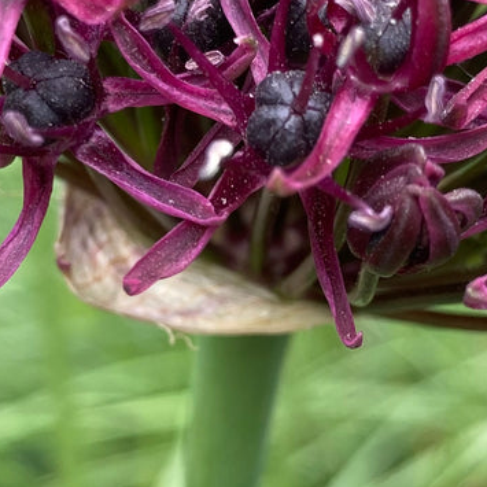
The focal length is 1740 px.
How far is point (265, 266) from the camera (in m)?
0.10
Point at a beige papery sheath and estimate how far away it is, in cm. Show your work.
Position in the image: (173, 298)
Edge pixels: (58, 236), (328, 325)
Span in pixels = √((328 − 58)² + (325 − 236)²) = 284 px
Physical span ≈ 1.6 cm
Depth = focal length × physical span / span in pixels = 1740 × 1.6 / 284 = 9.8 cm
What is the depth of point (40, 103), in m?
0.09
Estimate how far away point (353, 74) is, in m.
0.09
